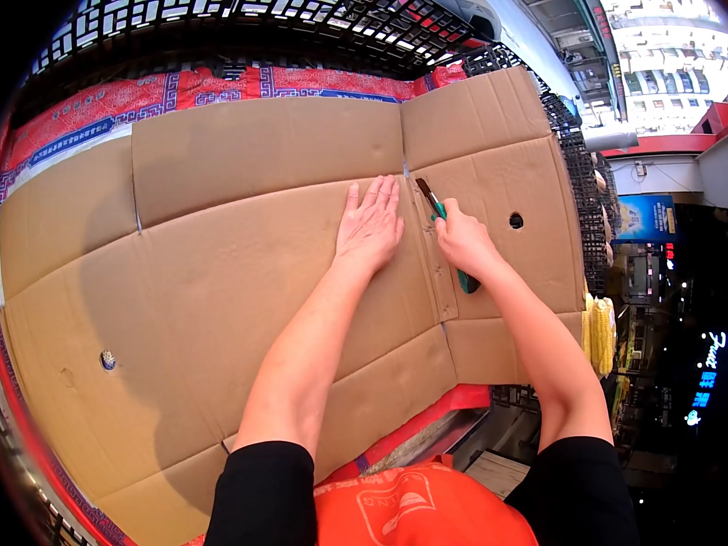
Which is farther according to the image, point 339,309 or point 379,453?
point 379,453

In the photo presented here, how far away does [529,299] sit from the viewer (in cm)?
27.8

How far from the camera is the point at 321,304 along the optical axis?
289 mm

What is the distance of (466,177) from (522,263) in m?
0.15

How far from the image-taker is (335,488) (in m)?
0.22

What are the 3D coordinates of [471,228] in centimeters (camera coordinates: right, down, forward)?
(13.4, -5.7, 33.2)

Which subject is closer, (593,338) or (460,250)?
(460,250)

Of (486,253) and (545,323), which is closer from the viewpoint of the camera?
(545,323)

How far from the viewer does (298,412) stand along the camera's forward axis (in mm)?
224

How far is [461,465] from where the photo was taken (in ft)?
5.51

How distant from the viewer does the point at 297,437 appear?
0.20 metres

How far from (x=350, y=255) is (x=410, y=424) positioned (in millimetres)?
311

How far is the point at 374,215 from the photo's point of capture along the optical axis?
373mm

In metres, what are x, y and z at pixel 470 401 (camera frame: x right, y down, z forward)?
(0.207, 0.253, 0.480)

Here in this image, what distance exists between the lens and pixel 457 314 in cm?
45.0

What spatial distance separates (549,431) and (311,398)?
0.858ft

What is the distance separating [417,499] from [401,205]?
1.287 feet

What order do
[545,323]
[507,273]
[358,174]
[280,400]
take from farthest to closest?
1. [358,174]
2. [507,273]
3. [545,323]
4. [280,400]

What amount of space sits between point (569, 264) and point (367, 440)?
40.0 centimetres

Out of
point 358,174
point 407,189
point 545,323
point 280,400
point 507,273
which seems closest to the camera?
point 280,400

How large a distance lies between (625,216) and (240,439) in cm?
323.9

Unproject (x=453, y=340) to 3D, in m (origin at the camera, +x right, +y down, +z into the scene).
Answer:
(0.154, 0.116, 0.460)

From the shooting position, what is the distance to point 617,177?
5.817 feet
